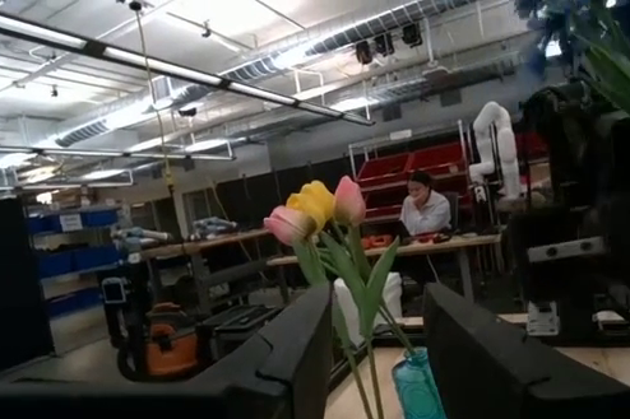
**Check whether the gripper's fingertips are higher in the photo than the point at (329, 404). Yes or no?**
yes

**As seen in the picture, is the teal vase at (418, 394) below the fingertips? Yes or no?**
yes

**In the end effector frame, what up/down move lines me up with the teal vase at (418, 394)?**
28.6 centimetres down

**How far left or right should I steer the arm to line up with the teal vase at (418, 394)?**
7.1 centimetres to the right

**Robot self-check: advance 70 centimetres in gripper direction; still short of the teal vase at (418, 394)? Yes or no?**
no

